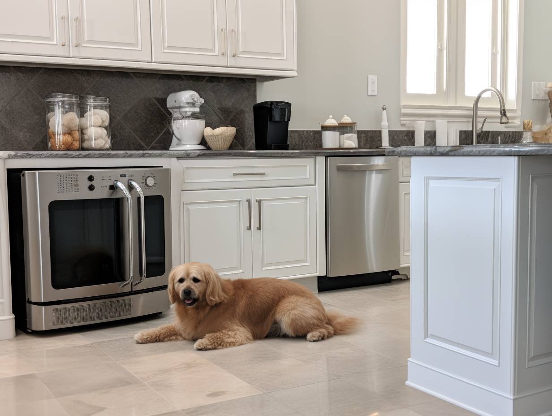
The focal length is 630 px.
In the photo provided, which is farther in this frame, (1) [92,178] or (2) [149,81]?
(2) [149,81]

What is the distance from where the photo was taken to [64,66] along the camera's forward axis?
137 inches

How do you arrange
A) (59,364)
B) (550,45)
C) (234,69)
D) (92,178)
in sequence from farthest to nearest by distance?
(550,45) → (234,69) → (92,178) → (59,364)

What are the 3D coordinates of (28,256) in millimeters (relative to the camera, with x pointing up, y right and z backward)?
(-218, -1123, -2869)

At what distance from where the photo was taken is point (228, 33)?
12.1 feet

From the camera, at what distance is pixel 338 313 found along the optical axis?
3000mm

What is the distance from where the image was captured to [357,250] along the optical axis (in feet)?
12.8

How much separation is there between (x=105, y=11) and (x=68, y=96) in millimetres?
482

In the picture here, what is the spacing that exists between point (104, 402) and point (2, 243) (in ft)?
3.79

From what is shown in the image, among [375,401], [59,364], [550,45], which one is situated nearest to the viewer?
[375,401]

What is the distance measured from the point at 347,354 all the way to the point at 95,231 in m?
1.31

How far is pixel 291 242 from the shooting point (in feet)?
12.1

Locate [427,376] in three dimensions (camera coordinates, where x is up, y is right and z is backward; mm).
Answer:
(-560, 505, -2109)

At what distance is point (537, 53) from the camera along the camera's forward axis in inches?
209

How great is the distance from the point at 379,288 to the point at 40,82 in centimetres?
232

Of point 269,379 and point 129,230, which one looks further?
point 129,230

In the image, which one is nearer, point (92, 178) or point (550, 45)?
point (92, 178)

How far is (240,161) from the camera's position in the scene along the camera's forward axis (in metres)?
3.52

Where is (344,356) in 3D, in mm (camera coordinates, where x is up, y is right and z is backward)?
(-590, 274, -2525)

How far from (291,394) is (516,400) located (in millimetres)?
701

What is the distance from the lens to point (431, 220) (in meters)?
2.09

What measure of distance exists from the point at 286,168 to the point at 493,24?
255 centimetres

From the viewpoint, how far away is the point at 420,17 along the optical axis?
476 cm
